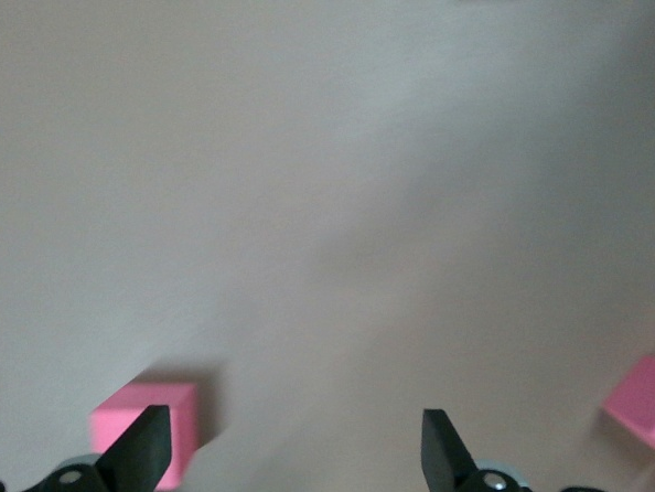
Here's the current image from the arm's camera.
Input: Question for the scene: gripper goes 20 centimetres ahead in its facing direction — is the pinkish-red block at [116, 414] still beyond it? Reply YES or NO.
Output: NO.
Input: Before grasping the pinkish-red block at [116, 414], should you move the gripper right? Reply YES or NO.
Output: NO.
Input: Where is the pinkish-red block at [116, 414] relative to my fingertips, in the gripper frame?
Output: 14.3 centimetres to the left, then 5.7 centimetres down, then 14.3 centimetres forward.
